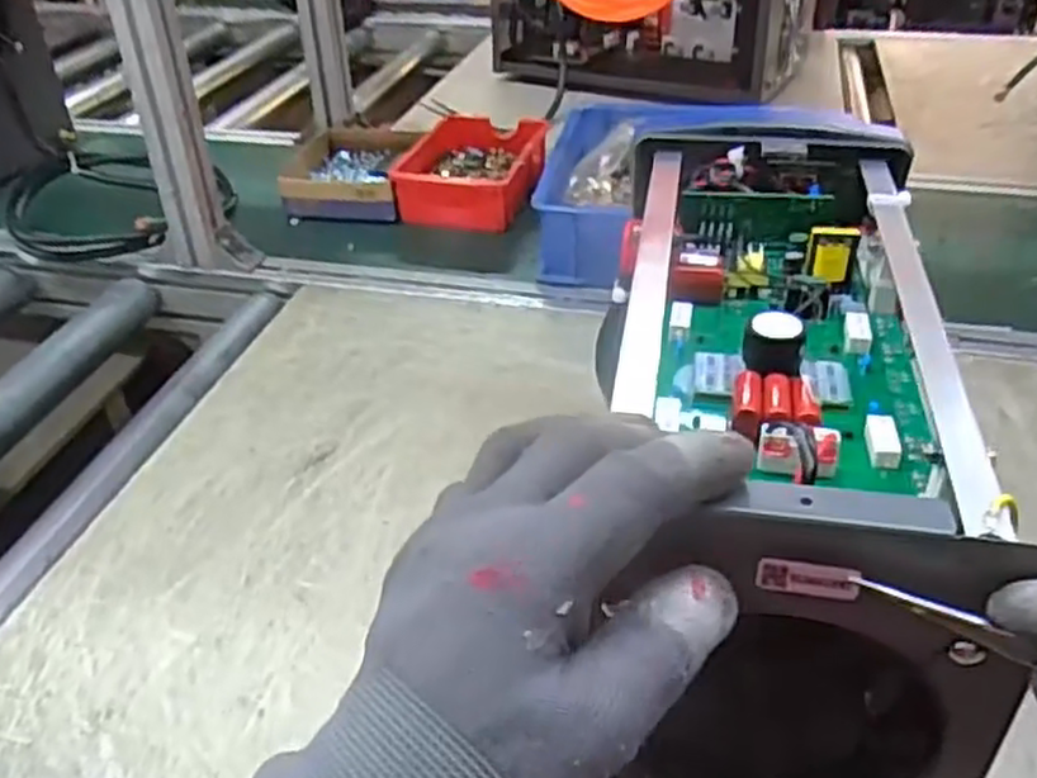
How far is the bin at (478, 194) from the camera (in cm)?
104.3
